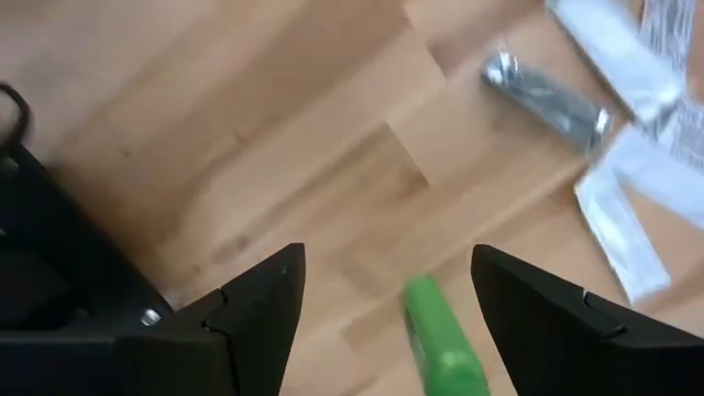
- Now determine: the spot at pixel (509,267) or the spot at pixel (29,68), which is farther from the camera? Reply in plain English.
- The spot at pixel (29,68).
